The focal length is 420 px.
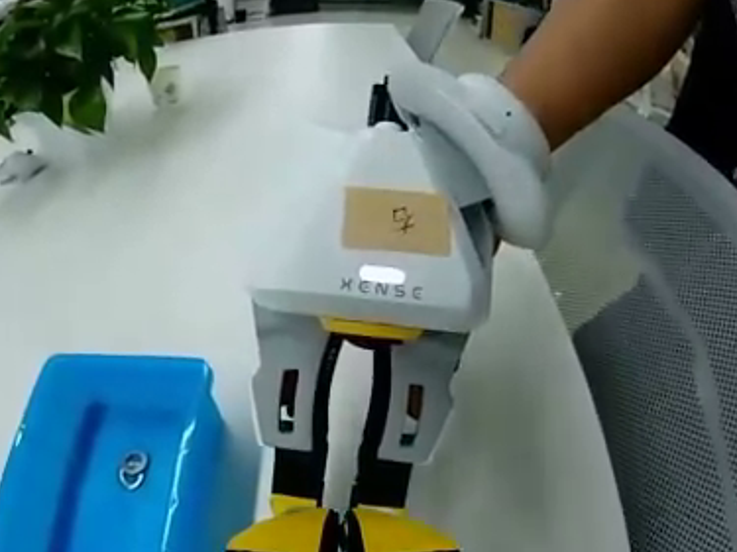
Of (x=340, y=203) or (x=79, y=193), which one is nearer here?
(x=340, y=203)

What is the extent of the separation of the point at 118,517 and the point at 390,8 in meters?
6.714

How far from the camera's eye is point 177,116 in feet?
2.129

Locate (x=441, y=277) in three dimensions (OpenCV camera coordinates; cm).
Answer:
(1.7, 0.0, 9.8)

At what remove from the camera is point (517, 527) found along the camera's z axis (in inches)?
7.56

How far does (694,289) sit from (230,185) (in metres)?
0.467

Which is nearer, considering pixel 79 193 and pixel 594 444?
pixel 594 444

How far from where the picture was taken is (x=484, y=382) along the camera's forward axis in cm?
26.7

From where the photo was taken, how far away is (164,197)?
0.439m

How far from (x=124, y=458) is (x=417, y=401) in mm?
189

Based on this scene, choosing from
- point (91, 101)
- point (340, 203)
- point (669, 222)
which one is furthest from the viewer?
point (91, 101)

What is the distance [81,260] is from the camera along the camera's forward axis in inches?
14.02

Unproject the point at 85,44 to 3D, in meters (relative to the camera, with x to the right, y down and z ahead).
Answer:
(-0.333, -0.298, 0.360)

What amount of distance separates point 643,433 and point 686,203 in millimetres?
183

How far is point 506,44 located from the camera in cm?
450.3

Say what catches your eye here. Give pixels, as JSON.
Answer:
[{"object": "mesh office chair", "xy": [726, 358]}]

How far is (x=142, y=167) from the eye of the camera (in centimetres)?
50.1

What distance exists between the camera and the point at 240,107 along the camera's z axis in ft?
2.167
